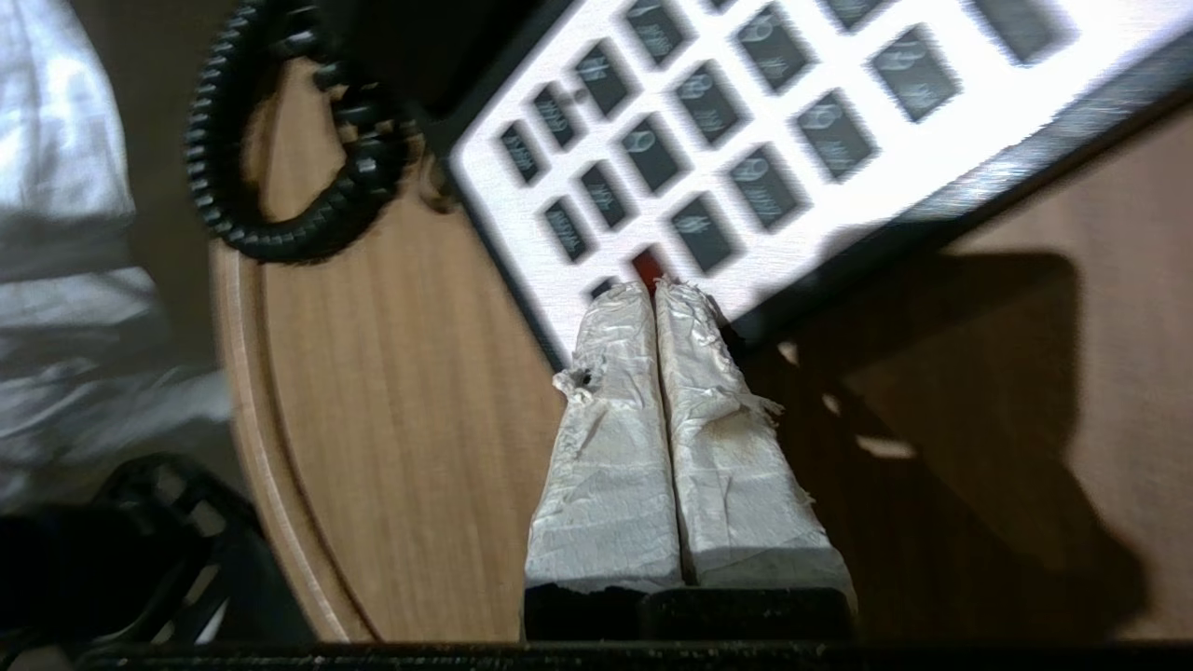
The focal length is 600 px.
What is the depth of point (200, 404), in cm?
52.5
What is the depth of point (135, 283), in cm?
40.5
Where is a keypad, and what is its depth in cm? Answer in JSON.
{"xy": [909, 68], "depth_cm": 9.9}
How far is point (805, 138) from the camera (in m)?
0.109
